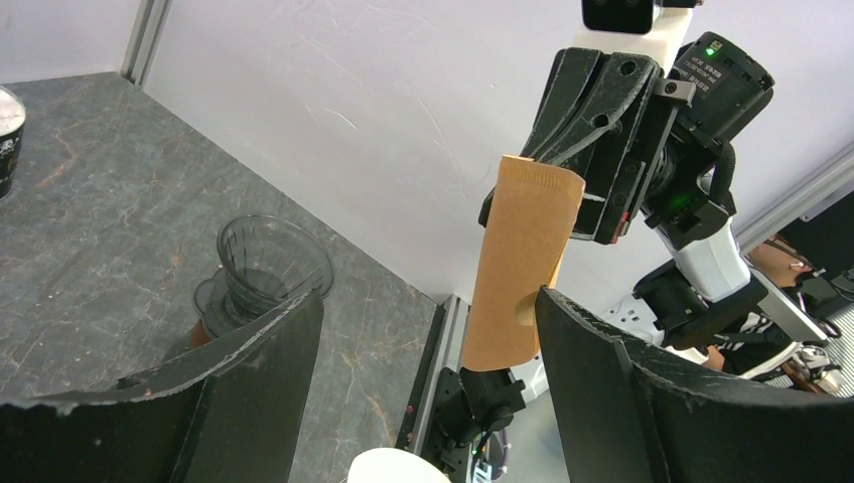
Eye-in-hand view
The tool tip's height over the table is 38.3cm.
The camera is 46.6cm above the table.
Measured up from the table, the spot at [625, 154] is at 44.9cm.
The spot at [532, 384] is 16.5cm above the table.
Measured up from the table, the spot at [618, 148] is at 45.0cm.
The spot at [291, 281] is 17.8cm above the table.
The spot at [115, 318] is 0.0cm above the table.
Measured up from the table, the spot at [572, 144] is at 43.8cm.
